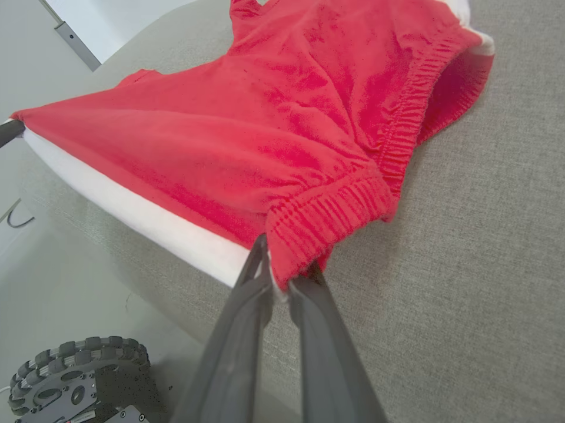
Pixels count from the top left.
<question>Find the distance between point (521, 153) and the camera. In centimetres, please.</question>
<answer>16.0</answer>
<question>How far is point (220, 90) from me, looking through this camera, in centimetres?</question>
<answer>25.0</answer>
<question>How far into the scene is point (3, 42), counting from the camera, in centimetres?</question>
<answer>86.8</answer>
